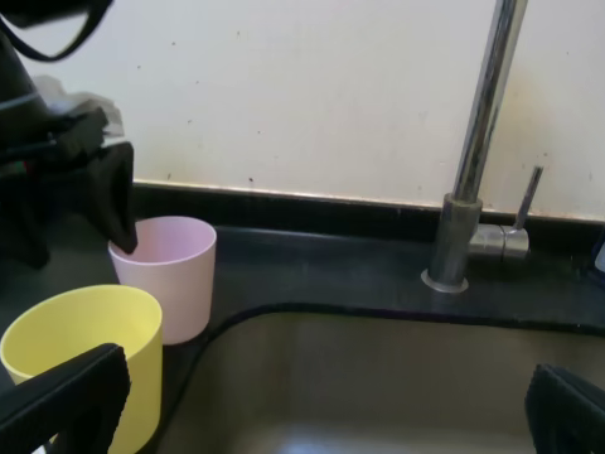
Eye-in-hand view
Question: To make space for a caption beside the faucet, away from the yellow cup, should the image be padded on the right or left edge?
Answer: Right.

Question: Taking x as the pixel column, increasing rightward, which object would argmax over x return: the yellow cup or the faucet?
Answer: The faucet.

